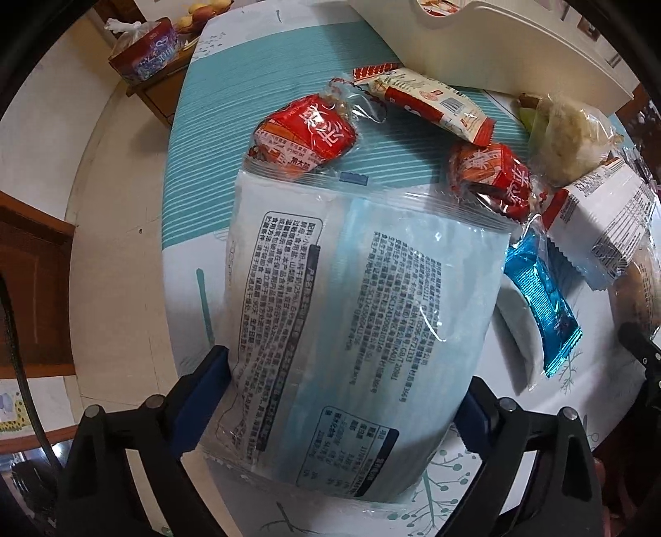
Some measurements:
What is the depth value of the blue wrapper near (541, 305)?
Looks like 0.103 meters.
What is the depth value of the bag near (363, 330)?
Looks like 0.078 meters.
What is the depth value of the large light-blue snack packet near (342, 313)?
Looks like 0.080 meters.
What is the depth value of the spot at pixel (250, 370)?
Looks like 0.086 meters.
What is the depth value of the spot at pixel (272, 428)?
Looks like 0.080 meters.
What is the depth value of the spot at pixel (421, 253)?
Looks like 0.078 meters.
